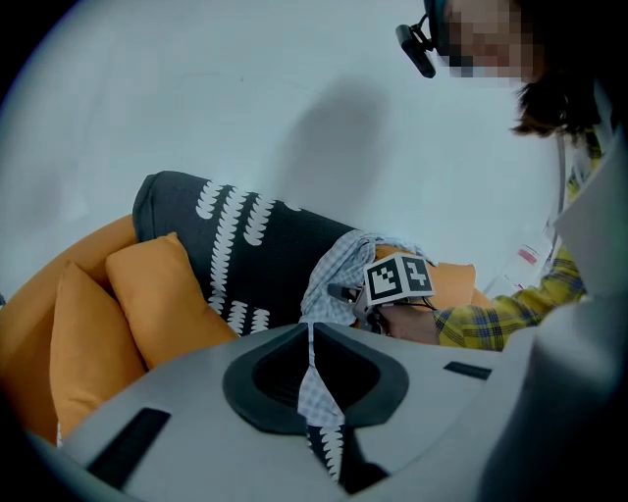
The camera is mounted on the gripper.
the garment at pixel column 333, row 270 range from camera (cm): 33
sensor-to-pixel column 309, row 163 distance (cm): 32
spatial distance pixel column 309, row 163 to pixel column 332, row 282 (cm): 28
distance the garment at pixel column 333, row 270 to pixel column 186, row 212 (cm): 36
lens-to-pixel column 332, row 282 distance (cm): 32
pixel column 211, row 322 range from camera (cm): 23
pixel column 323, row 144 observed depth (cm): 30
